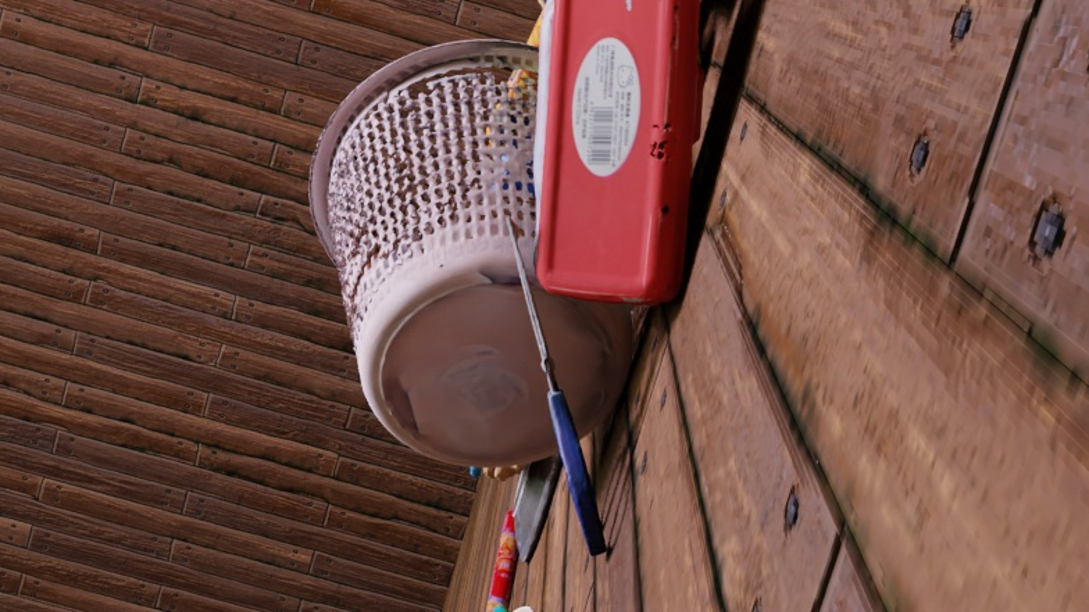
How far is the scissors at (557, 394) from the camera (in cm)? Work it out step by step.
Opposite edges: (506, 218), (600, 554)
Real size across the line of sight ≈ 17.6 cm
Apparent size = √((600 − 506)² + (554 − 218)²) = 349 px
Focal length ≈ 1270 px
Depth = focal length × real size ÷ apparent size = 1270 × 17.6 ÷ 349 = 64.0 cm
